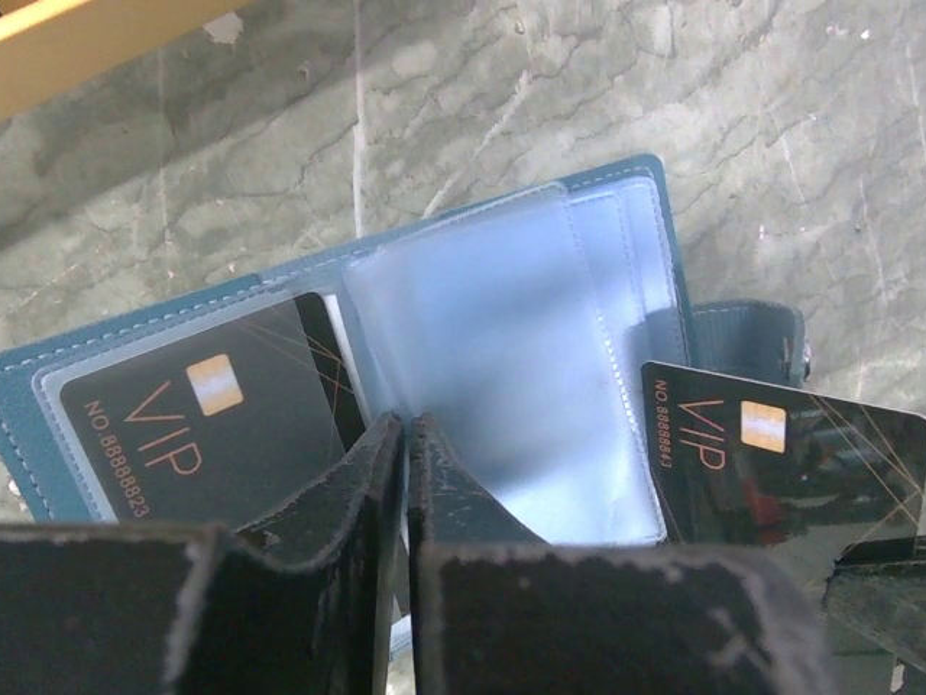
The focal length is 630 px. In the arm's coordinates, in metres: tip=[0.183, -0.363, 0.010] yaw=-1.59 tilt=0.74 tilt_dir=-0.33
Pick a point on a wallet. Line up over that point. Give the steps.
Wallet: pixel (512, 303)
Going straight down, the gripper lands at: (402, 418)
Error right in the picture ~ 0.022 m
Error up in the picture ~ 0.029 m
Picture right, in the arm's axes = (cos(yaw), sin(yaw)) = (cos(-1.59), sin(-1.59)) = (-0.019, -1.000)
Picture up, in the arm's axes = (-sin(yaw), cos(yaw)) = (1.000, -0.019)
Move = error right * picture right + error up * picture up = 0.022 * (-0.019, -1.000) + 0.029 * (1.000, -0.019) = (0.029, -0.023) m
Goal = tip + move = (0.183, -0.363) + (0.029, -0.023) = (0.212, -0.386) m
Length of the move = sqrt(0.029**2 + (-0.023)**2) = 0.037 m
Lined up already (within 0.02 m)? 0.037 >= 0.02, so no
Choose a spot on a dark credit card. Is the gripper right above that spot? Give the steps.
Dark credit card: pixel (214, 420)
Going straight down, the gripper lands at: (402, 418)
Error right in the picture ~ -0.042 m
Error up in the picture ~ 0.007 m
Picture right, in the arm's axes = (cos(yaw), sin(yaw)) = (cos(-1.59), sin(-1.59)) = (-0.019, -1.000)
Picture up, in the arm's axes = (-sin(yaw), cos(yaw)) = (1.000, -0.019)
Move = error right * picture right + error up * picture up = -0.042 * (-0.019, -1.000) + 0.007 * (1.000, -0.019) = (0.008, 0.042) m
Goal = tip + move = (0.183, -0.363) + (0.008, 0.042) = (0.191, -0.321) m
Length of the move = sqrt(0.008**2 + 0.042**2) = 0.043 m
Lined up (within 0.02 m)? 0.043 >= 0.02, so no
